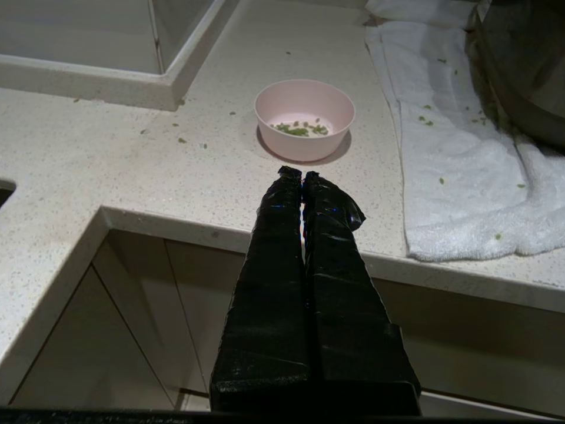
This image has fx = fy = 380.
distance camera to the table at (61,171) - 42.2cm.
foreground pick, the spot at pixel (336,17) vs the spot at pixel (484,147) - The spot at pixel (484,147).
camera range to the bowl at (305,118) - 51.0cm.
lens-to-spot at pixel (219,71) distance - 58.0cm.
